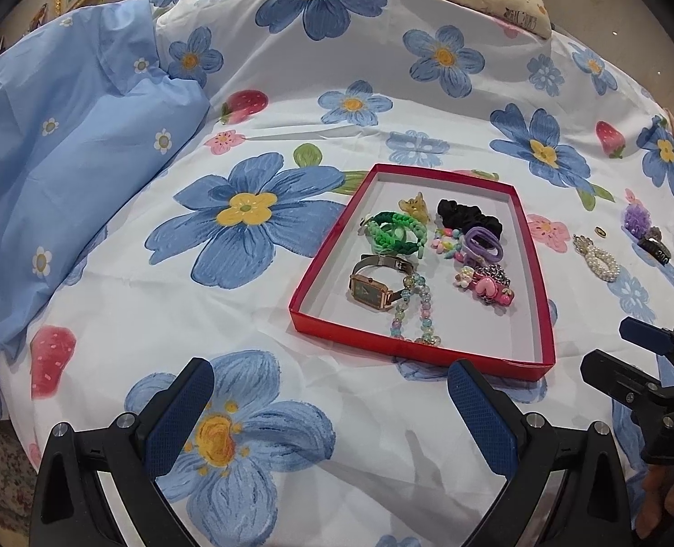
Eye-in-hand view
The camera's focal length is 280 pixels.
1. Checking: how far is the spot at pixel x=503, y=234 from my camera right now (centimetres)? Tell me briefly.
That's 30 cm.
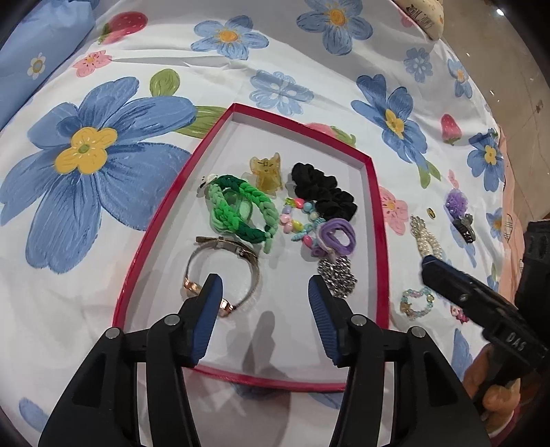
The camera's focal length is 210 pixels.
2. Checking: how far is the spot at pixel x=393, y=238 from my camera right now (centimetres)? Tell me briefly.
That's 25 cm.
